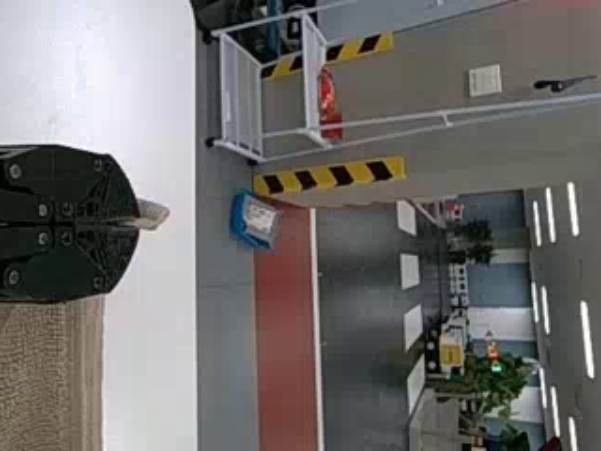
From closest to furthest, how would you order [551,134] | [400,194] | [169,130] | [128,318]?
1. [128,318]
2. [169,130]
3. [551,134]
4. [400,194]

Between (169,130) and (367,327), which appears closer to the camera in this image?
(169,130)

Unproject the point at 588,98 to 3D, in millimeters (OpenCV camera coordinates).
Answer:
(1002, -443, 1470)

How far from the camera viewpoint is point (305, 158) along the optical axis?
2081mm

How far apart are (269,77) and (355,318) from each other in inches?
99.72

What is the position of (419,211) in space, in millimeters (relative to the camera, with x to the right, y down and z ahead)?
(2541, -303, 8897)

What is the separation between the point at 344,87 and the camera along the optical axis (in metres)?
2.047

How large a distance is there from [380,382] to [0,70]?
16.127 ft

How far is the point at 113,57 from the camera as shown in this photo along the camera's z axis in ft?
1.194

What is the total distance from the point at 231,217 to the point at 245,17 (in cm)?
121.5

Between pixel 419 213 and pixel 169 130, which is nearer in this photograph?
pixel 169 130

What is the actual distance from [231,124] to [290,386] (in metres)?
1.603

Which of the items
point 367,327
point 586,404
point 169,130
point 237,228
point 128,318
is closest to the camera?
point 128,318

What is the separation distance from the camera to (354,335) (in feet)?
12.695

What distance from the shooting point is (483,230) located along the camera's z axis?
44.668 ft

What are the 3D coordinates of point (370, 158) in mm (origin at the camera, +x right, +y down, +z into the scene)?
(333, -319, 1967)

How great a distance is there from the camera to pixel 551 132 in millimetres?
1680

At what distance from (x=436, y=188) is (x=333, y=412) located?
1971mm

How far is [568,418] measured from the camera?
8940mm

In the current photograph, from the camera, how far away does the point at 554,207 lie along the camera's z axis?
8928 mm

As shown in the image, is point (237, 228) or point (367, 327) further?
point (367, 327)

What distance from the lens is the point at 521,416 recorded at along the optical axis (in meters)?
11.812

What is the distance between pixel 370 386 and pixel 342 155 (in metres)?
3.082
